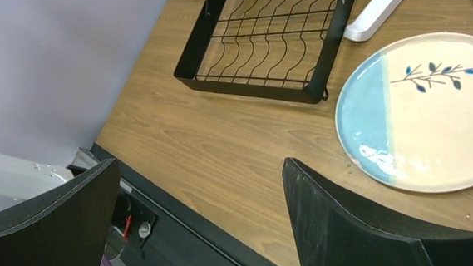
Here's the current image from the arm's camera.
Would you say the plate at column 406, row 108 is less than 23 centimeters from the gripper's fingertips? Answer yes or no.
No.
